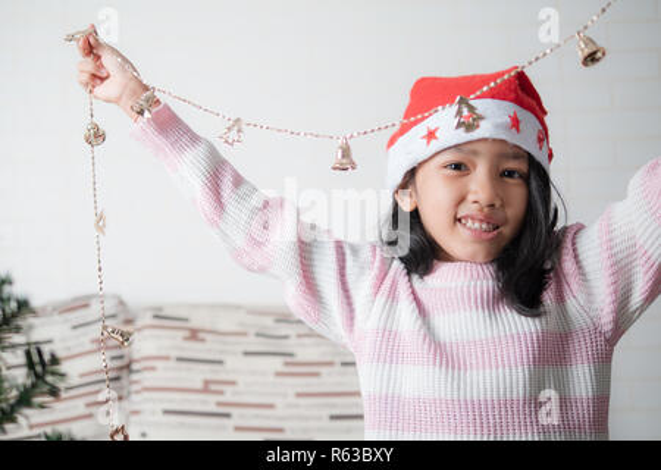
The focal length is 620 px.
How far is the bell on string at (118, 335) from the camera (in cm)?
86.4
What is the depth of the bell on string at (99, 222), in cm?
86.4
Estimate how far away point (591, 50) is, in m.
0.702
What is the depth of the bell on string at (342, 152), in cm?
81.8
